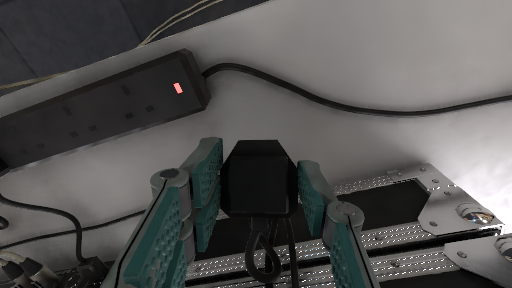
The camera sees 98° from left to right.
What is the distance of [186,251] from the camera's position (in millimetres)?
100

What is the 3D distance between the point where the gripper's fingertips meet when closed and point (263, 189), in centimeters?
0.4

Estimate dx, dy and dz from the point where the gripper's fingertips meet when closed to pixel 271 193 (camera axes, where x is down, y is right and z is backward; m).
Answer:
(0.005, 0.007, -0.001)

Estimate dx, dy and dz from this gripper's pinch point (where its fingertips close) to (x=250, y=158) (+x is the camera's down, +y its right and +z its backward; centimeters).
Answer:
(-1.5, -0.5, -0.3)

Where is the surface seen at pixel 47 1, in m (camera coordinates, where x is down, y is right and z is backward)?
(-0.517, -0.757, -0.814)

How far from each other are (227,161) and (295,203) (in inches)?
1.93

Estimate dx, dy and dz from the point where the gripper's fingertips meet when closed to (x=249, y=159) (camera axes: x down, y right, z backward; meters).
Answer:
(-0.015, -0.006, -0.002)

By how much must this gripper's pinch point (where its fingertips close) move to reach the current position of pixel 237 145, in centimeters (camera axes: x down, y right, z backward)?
(-2.3, -1.3, -0.9)

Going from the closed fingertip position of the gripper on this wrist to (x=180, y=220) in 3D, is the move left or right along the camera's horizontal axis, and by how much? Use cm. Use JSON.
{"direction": "left", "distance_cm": 3.1}

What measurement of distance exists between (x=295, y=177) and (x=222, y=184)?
45 mm

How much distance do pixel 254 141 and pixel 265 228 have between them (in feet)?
0.18

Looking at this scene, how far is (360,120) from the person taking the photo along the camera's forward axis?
24.2 cm

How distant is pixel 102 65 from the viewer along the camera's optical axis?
0.712ft

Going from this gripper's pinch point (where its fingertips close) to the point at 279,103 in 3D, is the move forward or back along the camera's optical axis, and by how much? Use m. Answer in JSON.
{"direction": "forward", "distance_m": 0.103}

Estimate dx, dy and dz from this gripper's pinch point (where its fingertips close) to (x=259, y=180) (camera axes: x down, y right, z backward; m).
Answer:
(-0.002, 0.000, -0.002)

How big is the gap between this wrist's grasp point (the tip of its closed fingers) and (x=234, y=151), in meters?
0.03

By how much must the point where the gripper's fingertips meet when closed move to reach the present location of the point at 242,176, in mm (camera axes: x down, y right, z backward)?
(-5, -10, -3)

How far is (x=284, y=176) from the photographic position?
0.13 m

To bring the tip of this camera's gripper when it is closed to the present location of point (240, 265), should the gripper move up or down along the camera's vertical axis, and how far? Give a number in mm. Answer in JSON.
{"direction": "down", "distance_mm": 97}

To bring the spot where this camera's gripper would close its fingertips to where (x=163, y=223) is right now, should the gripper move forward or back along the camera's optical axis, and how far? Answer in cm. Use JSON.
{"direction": "back", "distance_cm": 6.3}
